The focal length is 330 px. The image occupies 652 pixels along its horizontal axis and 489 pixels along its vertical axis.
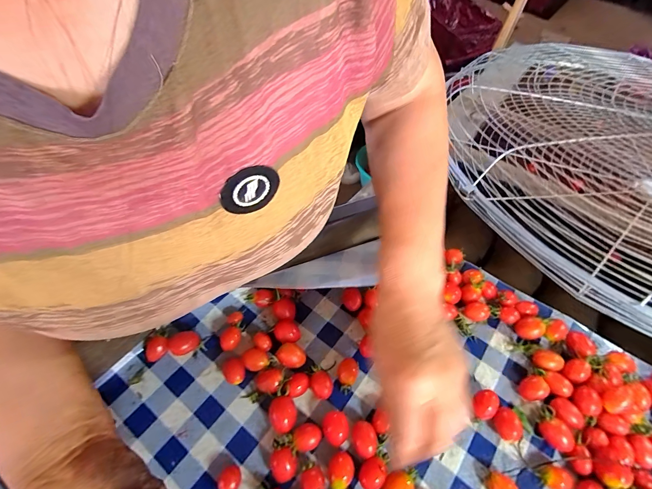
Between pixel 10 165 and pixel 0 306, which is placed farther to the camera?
pixel 0 306

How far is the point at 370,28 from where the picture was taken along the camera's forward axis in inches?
7.05

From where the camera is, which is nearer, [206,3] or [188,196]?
[206,3]

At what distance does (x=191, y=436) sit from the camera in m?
0.335

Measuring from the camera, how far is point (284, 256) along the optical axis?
252 millimetres

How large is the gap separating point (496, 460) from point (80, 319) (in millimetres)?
394

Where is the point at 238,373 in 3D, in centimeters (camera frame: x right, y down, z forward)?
(-9.6, 14.1, 35.6)

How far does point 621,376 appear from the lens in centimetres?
37.2

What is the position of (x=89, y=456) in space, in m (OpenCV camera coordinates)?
(-0.155, 0.138, 0.213)

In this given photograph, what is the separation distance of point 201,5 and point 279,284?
275 millimetres

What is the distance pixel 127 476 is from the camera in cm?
21.6

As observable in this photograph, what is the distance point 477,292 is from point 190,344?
0.359 m

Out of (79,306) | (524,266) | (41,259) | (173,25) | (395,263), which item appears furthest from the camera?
(524,266)

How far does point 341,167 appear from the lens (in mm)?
235

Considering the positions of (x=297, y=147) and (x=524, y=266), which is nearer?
(x=297, y=147)

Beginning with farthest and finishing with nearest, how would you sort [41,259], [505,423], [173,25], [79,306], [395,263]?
[505,423] > [395,263] > [79,306] > [41,259] > [173,25]

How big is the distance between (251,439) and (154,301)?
204 millimetres

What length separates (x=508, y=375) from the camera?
38.1 cm

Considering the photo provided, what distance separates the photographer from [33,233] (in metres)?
0.169

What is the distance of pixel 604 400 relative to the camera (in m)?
0.347

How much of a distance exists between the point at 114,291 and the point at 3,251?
0.180 ft

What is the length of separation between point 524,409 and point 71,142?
18.05 inches

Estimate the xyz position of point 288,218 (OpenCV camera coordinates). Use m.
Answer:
(-0.026, -0.018, 0.228)
